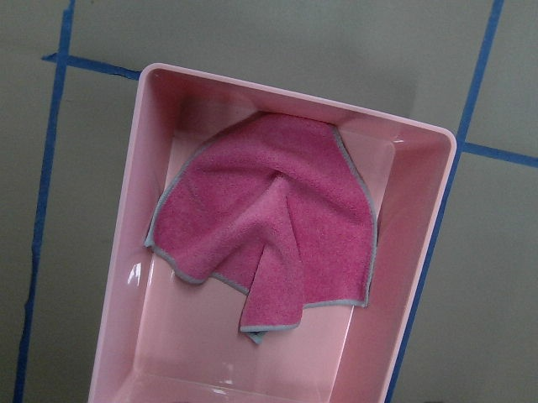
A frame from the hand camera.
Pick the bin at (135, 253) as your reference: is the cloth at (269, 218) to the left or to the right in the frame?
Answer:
Right.
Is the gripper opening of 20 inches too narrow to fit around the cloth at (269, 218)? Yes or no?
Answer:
No.
